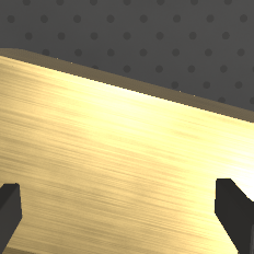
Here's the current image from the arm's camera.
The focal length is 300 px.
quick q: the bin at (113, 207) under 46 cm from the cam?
yes

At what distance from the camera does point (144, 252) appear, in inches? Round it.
9 in

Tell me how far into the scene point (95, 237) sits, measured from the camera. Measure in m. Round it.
0.22 m

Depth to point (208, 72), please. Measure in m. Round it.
0.19 m

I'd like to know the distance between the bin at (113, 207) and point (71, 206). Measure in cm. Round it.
3 cm

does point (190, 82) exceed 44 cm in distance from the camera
no

